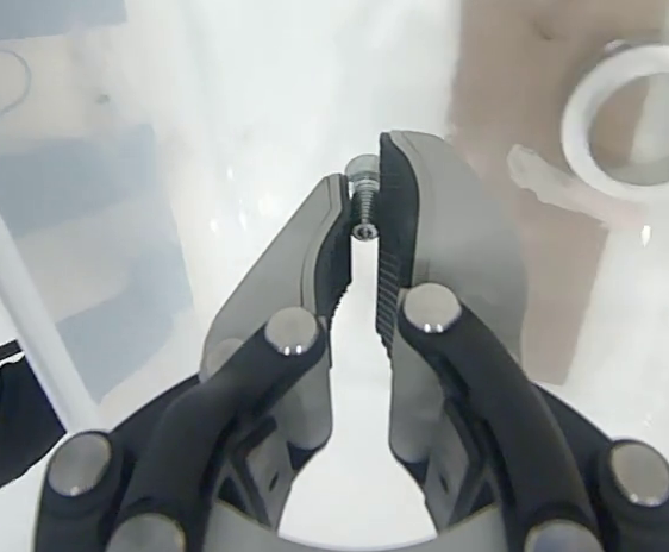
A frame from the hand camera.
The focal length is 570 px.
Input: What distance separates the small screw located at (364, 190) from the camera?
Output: Close to 12.4 centimetres.
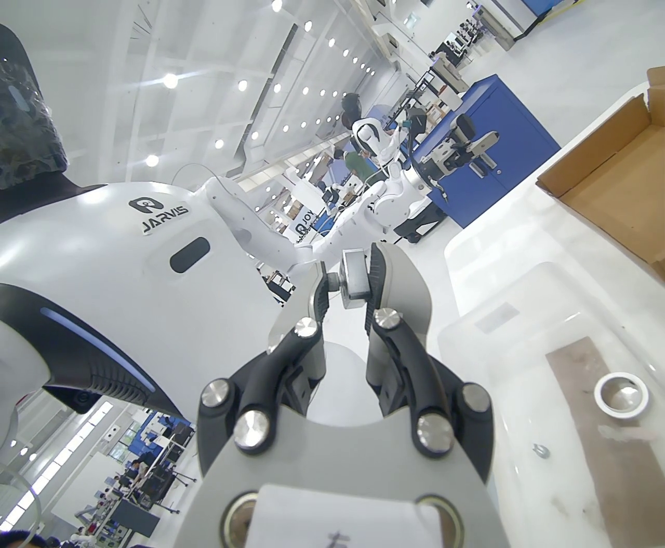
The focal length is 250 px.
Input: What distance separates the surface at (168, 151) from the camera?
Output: Close to 381.5 centimetres.
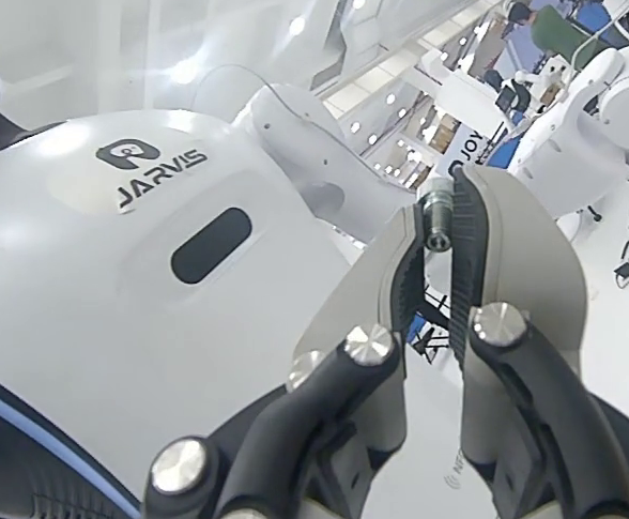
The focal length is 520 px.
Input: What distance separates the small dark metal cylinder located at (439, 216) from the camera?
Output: Close to 11.9 centimetres.
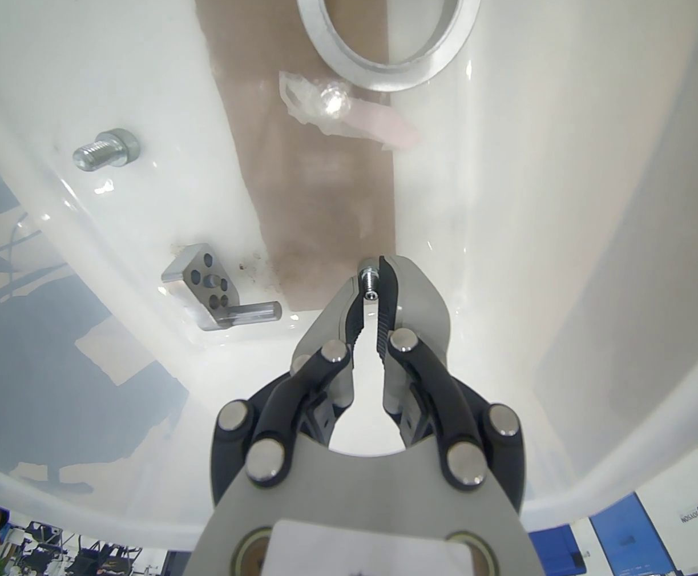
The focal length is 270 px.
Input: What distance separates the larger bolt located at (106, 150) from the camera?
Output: Close to 8.9 centimetres.
